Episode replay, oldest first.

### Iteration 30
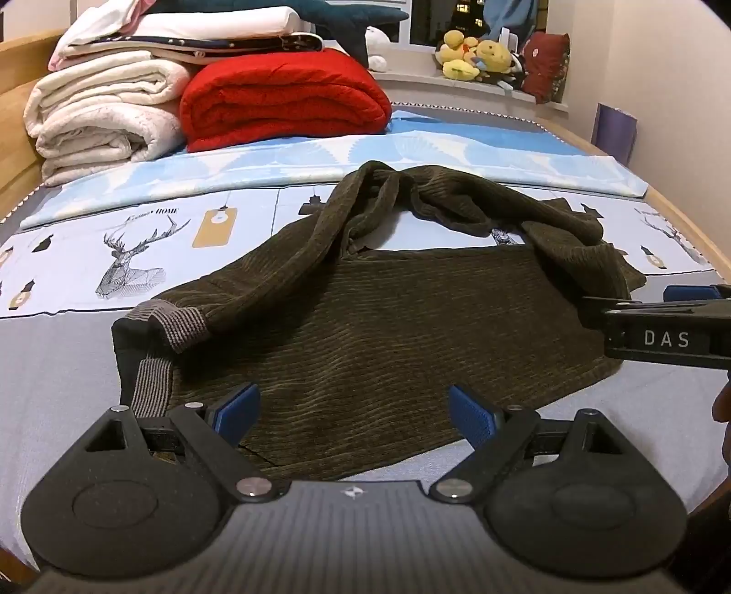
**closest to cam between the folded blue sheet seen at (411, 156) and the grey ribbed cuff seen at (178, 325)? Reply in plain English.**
The grey ribbed cuff is nearer the lens.

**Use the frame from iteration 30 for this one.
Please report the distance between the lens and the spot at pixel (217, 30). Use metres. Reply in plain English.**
0.641 m from the camera.


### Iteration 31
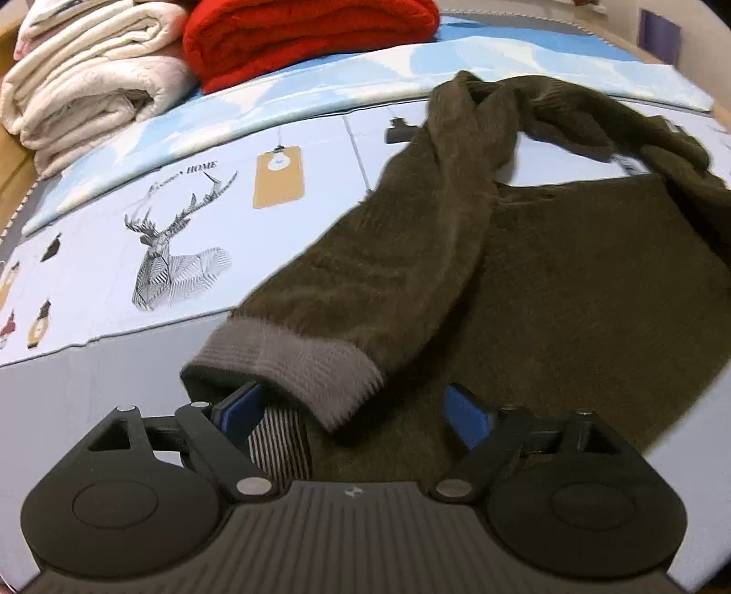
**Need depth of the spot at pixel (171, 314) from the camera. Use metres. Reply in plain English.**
Estimated at 0.296 m.

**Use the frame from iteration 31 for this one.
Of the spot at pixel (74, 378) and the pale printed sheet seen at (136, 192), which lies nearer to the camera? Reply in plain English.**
The closer one is the spot at pixel (74, 378).

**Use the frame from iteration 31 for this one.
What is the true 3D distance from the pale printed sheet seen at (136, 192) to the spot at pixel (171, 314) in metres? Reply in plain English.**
About 0.295 m.

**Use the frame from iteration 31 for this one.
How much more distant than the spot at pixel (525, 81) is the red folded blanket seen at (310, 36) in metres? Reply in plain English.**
Close to 0.235 m.

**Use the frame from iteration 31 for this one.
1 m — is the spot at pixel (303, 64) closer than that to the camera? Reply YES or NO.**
YES.

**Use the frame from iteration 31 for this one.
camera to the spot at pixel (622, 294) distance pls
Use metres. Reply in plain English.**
Roughly 0.196 m from the viewpoint.

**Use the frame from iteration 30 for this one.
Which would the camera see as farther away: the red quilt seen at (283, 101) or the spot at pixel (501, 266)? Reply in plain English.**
The red quilt seen at (283, 101), by depth.

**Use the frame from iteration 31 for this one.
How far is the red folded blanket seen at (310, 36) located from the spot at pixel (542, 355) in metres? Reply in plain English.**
The distance is about 0.768 m.

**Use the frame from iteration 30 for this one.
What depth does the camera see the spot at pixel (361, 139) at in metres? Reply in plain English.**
I'd estimate 0.803 m.

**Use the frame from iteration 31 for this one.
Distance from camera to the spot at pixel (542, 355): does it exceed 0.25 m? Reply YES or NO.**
NO.

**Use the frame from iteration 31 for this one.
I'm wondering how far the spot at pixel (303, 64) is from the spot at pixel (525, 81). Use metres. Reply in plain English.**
Estimated: 0.502 m.

